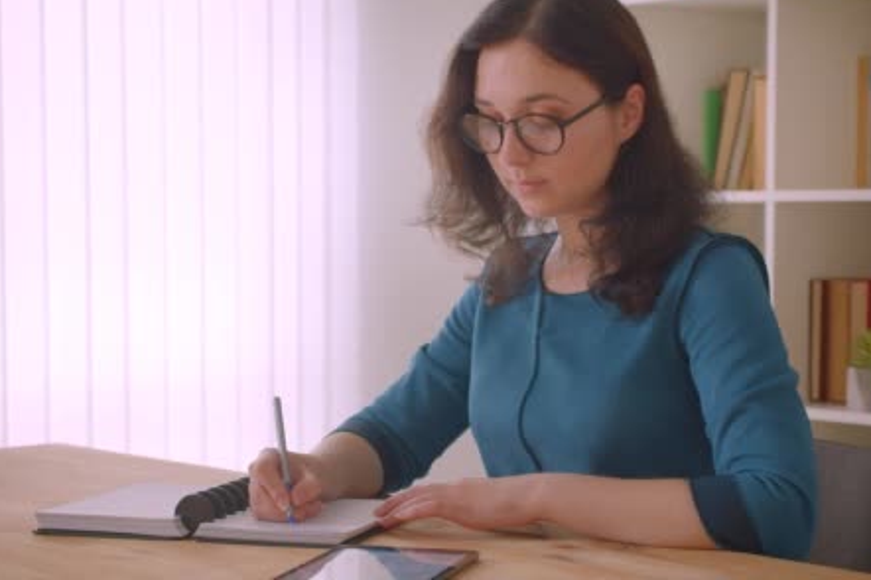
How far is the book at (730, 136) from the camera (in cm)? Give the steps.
Endpoints: (739, 68), (723, 189)
Actual span ≈ 27.2 cm
Span in pixels = √((739 - 723)² + (189 - 68)²) = 122 px
Focal length ≈ 1440 px
Depth = focal length · actual span / span in pixels = 1440 · 27.2 / 122 = 321.0 cm
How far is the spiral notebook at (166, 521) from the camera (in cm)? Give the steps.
Endpoints: (41, 510), (373, 528)
Actual span ≈ 34.5 cm
Span in pixels = √((373 - 41)² + (528 - 510)²) = 332 px
Depth = focal length · actual span / span in pixels = 1440 · 34.5 / 332 = 149.6 cm
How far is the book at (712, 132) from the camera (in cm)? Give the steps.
Endpoints: (713, 86), (711, 177)
Actual span ≈ 20.5 cm
Span in pixels = √((713 - 711)² + (177 - 86)²) = 91 px
Depth = focal length · actual span / span in pixels = 1440 · 20.5 / 91 = 324.4 cm
